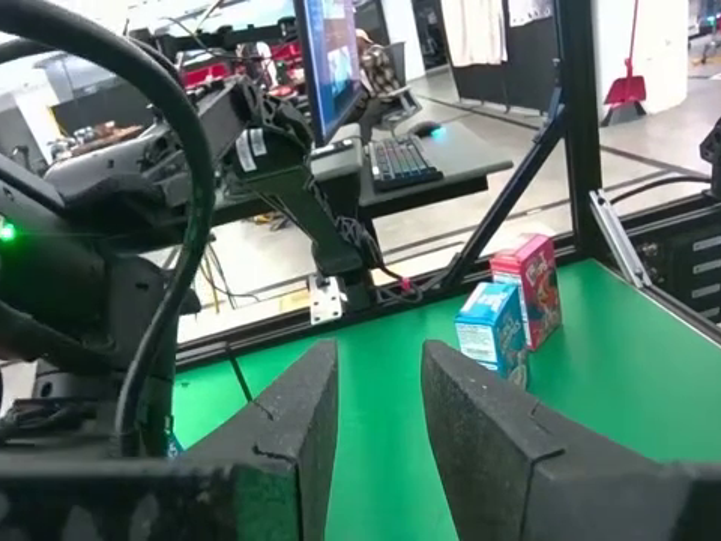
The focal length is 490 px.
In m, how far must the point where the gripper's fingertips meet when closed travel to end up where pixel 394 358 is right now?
0.552

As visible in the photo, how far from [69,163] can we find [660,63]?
4.552 m

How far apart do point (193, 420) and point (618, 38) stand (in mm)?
4199

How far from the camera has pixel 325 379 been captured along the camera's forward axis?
8.3cm

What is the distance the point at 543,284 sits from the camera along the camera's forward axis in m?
0.583

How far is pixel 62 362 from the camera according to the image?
179 millimetres

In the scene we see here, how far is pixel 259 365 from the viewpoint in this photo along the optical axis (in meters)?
0.717

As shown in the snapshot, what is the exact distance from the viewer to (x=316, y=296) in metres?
0.823

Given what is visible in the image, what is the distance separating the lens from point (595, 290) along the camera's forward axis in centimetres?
67.5

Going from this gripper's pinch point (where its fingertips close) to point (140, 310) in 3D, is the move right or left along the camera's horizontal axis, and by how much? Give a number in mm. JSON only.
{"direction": "left", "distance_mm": 100}

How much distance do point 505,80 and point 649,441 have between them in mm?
5296

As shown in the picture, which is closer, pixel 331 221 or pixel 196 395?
pixel 331 221

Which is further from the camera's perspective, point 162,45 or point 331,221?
point 162,45

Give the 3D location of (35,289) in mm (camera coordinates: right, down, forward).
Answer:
(-112, 7, 161)

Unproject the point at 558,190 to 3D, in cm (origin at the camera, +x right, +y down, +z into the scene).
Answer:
(131.0, -53.4, 330.4)

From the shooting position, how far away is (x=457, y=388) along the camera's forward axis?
0.267 feet

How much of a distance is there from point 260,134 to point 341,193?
0.694 meters

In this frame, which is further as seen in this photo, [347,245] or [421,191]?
[421,191]

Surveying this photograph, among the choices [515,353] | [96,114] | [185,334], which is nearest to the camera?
[515,353]

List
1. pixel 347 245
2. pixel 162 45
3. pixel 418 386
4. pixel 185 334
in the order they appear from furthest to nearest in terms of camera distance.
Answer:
pixel 162 45 > pixel 185 334 > pixel 347 245 > pixel 418 386

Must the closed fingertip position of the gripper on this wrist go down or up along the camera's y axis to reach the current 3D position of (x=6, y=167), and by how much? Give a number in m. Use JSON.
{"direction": "up", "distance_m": 0.058}

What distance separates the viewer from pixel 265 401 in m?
0.073

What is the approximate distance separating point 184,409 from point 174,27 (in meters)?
0.876

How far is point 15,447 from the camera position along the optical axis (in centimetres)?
15.9

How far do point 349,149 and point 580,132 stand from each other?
696 mm

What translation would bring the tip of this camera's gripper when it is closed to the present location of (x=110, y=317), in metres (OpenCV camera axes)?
(-0.107, -0.001, 0.084)

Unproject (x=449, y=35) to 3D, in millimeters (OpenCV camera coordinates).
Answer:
(1061, -2809, 5879)
